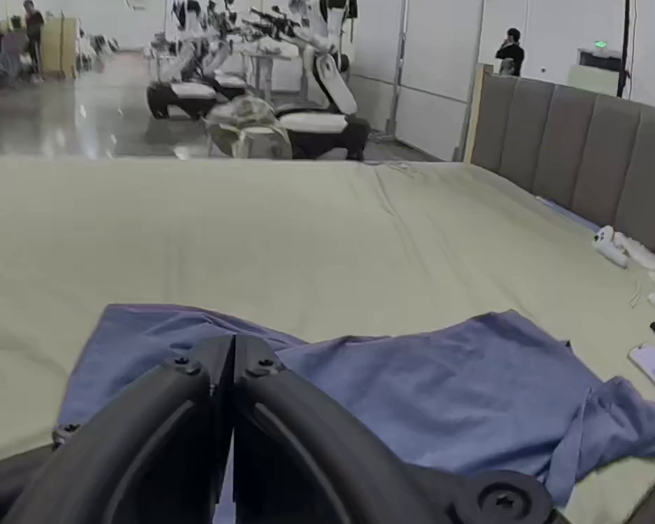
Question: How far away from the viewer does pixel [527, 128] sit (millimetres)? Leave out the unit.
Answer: 1172

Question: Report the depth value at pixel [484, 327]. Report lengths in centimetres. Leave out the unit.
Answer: 53.5

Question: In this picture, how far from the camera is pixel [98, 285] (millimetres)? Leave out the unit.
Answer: 479

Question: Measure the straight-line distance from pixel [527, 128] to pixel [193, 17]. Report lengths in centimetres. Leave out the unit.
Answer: 333.9

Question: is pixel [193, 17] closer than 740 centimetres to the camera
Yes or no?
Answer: Yes

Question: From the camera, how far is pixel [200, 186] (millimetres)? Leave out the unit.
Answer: 868

